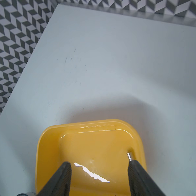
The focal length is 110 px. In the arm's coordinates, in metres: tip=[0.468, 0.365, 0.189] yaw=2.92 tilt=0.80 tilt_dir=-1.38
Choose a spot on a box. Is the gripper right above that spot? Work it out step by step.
Box: at (90, 145)
Spot straight below the gripper: (120, 144)
Gap right in the image ≈ -0.071 m
Gap up in the image ≈ -0.007 m
Image right, in the arm's axes = (cos(yaw), sin(yaw)) = (cos(2.92), sin(2.92)) = (-0.976, 0.220)
Image up, in the arm's axes = (-sin(yaw), cos(yaw)) = (-0.220, -0.976)
Move = gap right × image right + gap up × image up = -0.071 × (-0.976, 0.220) + (-0.007) × (-0.220, -0.976) = (0.071, -0.009) m
New position = tip + move = (0.468, 0.365) + (0.071, -0.009) = (0.539, 0.356) m
Length of the move = √(0.071² + (-0.009)²) = 0.072 m
Lined up (within 0.02 m)? 0.072 ≥ 0.02, so no
